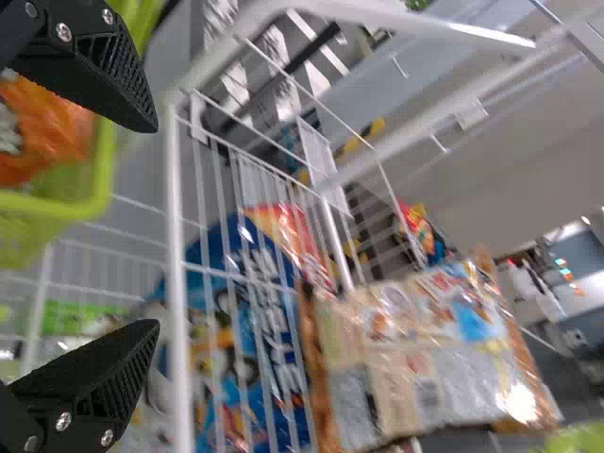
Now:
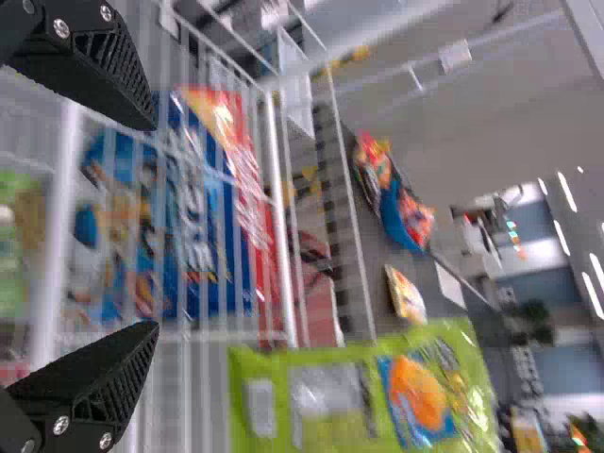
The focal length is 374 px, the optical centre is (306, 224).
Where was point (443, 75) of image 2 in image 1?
[464, 136]
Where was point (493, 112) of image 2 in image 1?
[523, 161]
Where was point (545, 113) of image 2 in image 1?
[577, 153]
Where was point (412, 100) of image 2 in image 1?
[439, 162]
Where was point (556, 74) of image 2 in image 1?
[579, 115]
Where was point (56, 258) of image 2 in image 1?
[183, 431]
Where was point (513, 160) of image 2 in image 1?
[555, 203]
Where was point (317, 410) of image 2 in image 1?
out of view
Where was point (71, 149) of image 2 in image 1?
[180, 309]
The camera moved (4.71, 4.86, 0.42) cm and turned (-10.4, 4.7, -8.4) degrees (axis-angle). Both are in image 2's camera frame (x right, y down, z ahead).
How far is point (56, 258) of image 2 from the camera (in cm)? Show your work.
Match in image 1: (183, 431)
Lens distortion: small
With the camera's turn undone = (183, 431) rotated by (10.4, -4.7, 8.4) degrees = (135, 334)
Shift in x = 135 − 56 = 79 px
Pixels from centre = 135 − 306 = -171 px
Depth = (focal length × move right − pixels from centre × move ahead) / shift = (374 × 4.71 − (-171) × 0.42) / 79 = (1761.54 − (-71.82)) / 79 = 1833.36 / 79 = 23.2 cm
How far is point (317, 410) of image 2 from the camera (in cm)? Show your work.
Match in image 1: out of view, so can't triangulate
Depth ≈ 29.0 cm
